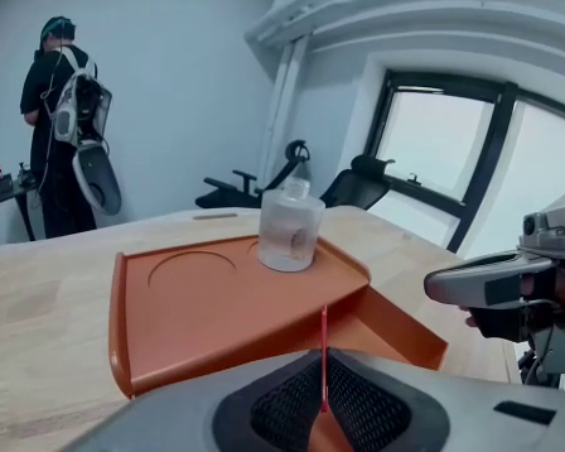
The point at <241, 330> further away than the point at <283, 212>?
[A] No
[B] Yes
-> A
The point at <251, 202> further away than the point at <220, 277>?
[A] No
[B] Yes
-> B
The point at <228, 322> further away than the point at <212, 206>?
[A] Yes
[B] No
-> B
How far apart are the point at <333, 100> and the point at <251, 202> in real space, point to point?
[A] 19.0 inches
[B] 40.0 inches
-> B
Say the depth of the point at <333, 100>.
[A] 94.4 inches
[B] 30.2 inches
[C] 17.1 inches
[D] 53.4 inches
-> D
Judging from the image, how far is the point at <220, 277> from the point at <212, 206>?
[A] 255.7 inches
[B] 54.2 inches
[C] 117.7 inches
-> B
